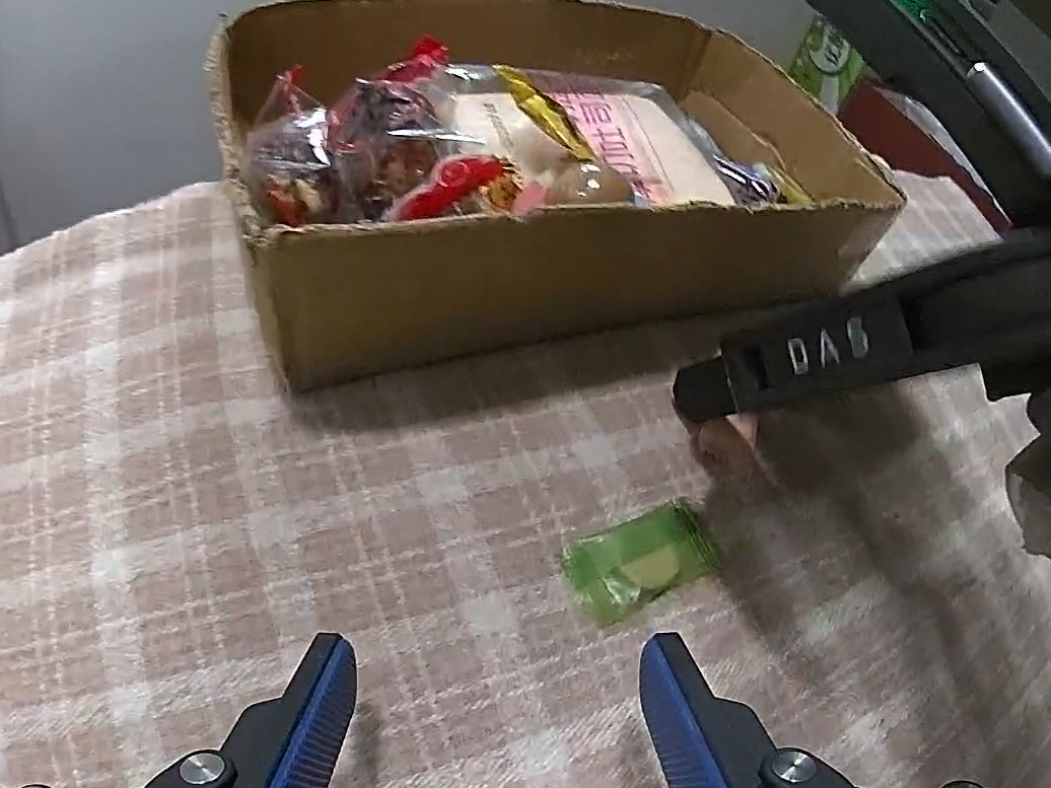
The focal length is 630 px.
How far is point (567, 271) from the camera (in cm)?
17.2
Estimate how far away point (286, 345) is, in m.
0.161
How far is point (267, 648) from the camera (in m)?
0.147
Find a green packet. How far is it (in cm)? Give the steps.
Position in the image: (638, 562)
Opposite edges: (622, 521), (658, 598)
Apparent span = sqrt((658 - 622)^2 + (598 - 521)^2) = 85 px
Physical span: about 2.4 cm
Distance = focal length * physical span / apparent span = 630 * 2.4 / 85 = 17.8 cm
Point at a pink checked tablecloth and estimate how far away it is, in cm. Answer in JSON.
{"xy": [55, 521], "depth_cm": 14.9}
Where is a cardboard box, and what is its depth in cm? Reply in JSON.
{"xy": [552, 298], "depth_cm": 18.3}
